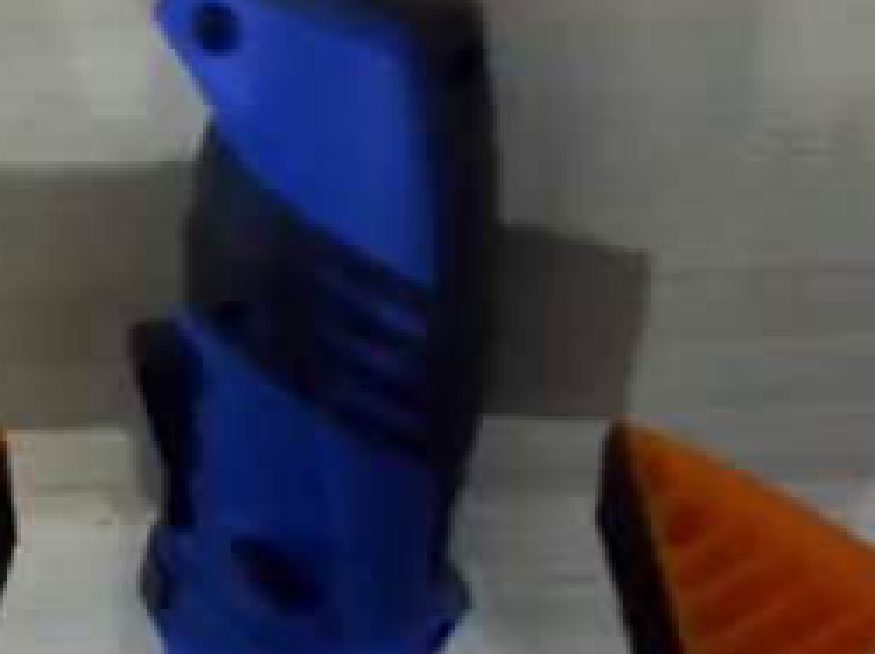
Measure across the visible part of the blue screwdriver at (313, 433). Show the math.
Actual size ~ 5.0 cm
Endpoints: (149, 422), (471, 445)
Apparent size = sqrt((471 - 149)**2 + (445 - 422)**2) = 323 px
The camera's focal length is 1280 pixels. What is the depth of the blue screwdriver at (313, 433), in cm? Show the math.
Distance = focal length * actual size / apparent size = 1280 * 5.0 / 323 = 19.8 cm
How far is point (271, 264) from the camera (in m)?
0.177
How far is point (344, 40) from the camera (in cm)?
16.0
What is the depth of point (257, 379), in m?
0.186
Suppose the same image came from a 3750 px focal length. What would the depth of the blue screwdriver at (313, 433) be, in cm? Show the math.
Distance = focal length * actual size / apparent size = 3750 * 5.0 / 323 = 58.0 cm
